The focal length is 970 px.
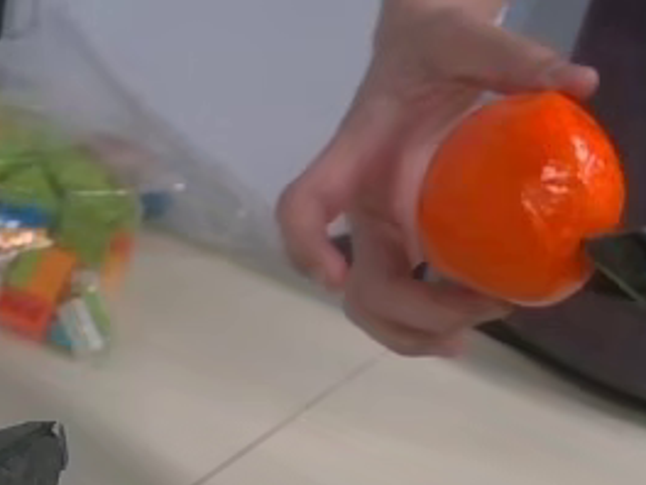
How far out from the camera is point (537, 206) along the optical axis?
32.5cm

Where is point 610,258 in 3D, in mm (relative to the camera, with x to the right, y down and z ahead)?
(95, 6, 324)

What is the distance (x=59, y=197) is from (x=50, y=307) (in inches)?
2.89

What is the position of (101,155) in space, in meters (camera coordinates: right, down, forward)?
(-0.142, -0.054, 0.630)

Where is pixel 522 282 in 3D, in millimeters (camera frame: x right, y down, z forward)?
(68, 15, 332)

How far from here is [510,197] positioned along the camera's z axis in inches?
12.91

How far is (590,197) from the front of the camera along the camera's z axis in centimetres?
32.7

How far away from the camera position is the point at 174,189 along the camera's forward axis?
766mm

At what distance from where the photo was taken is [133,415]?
1.643 ft

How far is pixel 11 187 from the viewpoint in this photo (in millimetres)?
550

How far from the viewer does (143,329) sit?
0.601 metres

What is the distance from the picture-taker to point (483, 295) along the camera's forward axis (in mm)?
356

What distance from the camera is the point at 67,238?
549mm

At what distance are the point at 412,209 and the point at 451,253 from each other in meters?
0.040
